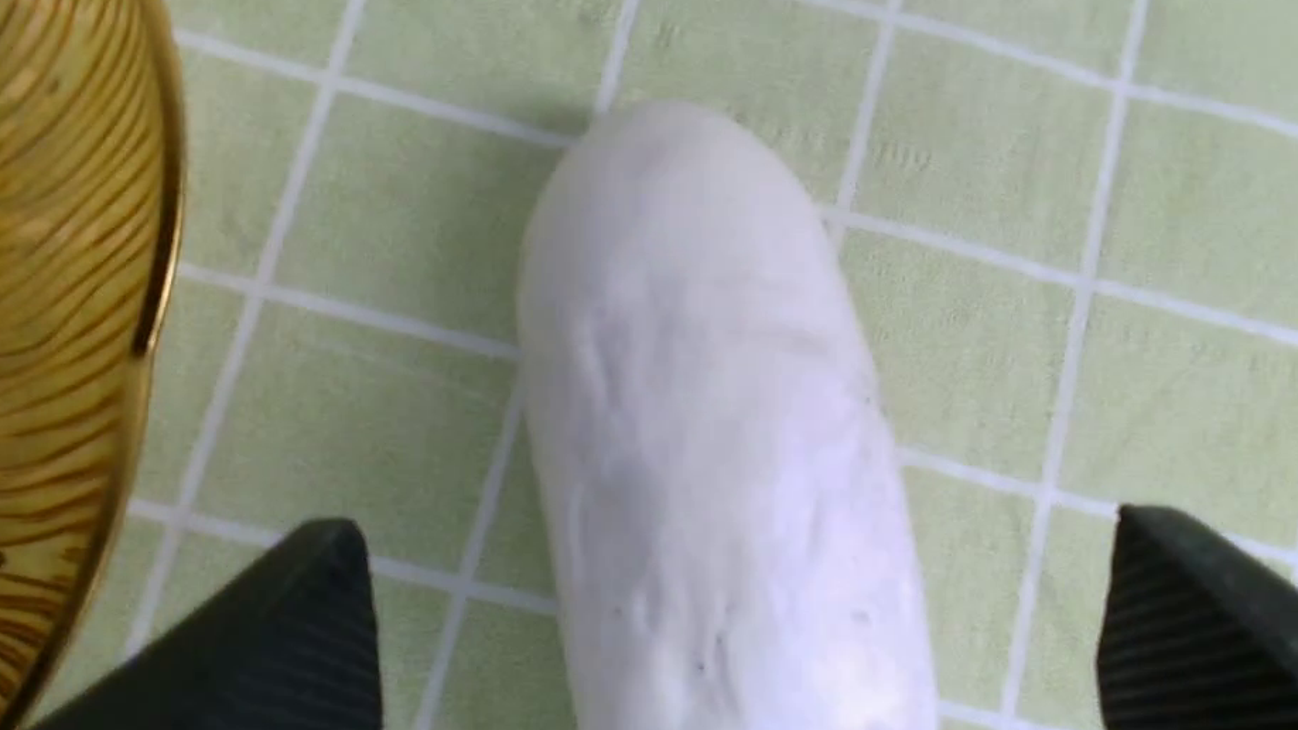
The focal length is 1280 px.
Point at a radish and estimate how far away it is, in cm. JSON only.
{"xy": [747, 648], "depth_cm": 16.1}
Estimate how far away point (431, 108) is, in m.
0.223
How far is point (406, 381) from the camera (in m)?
0.214
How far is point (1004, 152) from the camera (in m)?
0.233
